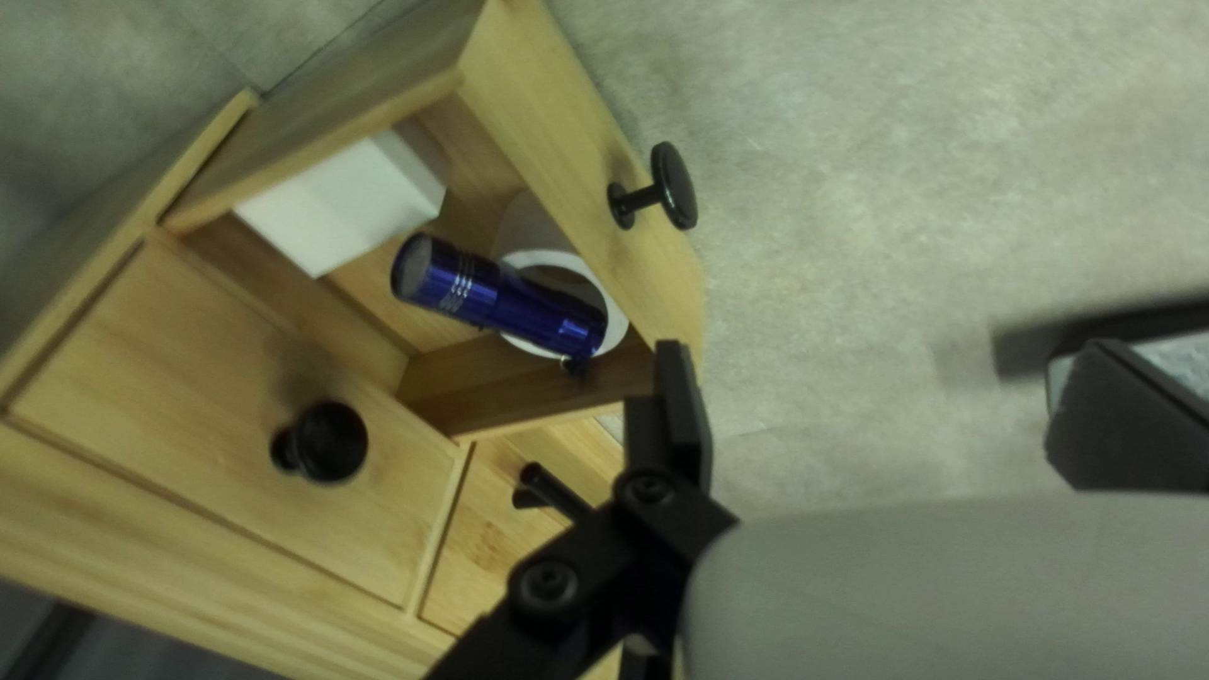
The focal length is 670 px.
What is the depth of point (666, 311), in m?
0.253
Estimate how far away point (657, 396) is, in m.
0.134
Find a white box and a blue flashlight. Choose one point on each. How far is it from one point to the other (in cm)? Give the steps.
White box: at (340, 201), depth ≈ 23.5 cm
Blue flashlight: at (504, 300), depth ≈ 24.2 cm
Gap across the image ≈ 6.6 cm
Depth gap = 24.2 - 23.5 = 0.7 cm
Distance = sqrt(gap across the image^2 + depth gap^2) = sqrt(6.6^2 + 0.7^2) = 6.6 cm
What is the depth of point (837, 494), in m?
0.459
